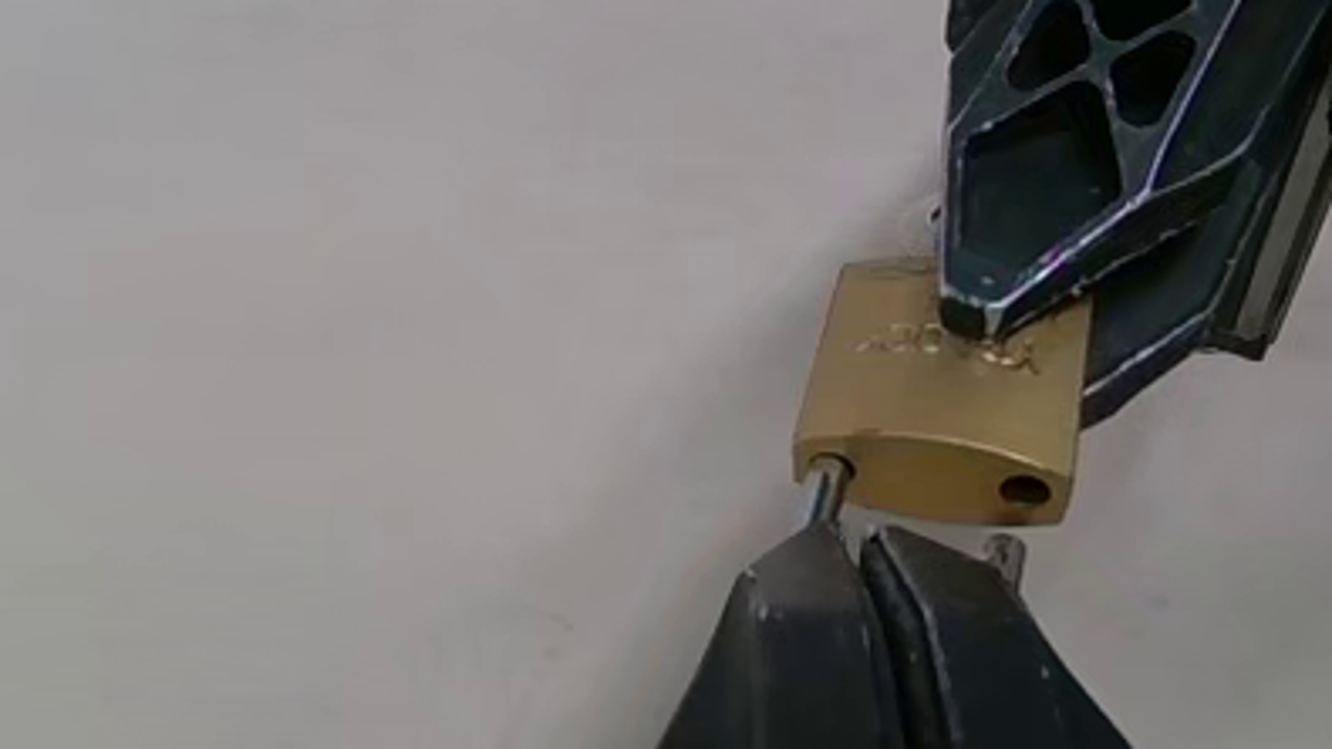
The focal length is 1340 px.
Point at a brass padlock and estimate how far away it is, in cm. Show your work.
Location: (939, 389)
Edge pixels: (815, 363), (1080, 429)
Span in pixels = sqrt((1080 - 815)**2 + (429 - 363)**2) = 273 px
Real span ~ 2.3 cm
Depth = focal length * real span / span in pixels = 1340 * 2.3 / 273 = 11.3 cm
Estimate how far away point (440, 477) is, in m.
0.237
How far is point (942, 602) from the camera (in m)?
0.080
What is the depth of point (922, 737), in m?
0.069
